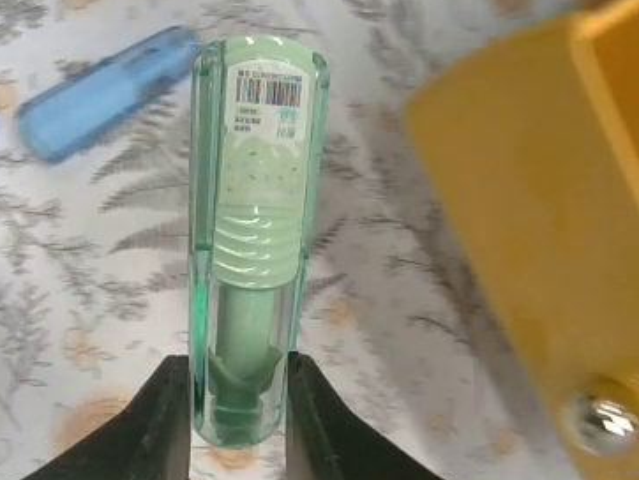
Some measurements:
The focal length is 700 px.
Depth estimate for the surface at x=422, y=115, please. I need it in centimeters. 22.9 cm.
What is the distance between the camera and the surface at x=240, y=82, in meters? 0.141 m.
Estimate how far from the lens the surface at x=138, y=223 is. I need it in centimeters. 29.7 cm.
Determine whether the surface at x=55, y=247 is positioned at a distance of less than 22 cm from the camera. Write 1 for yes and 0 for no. 0
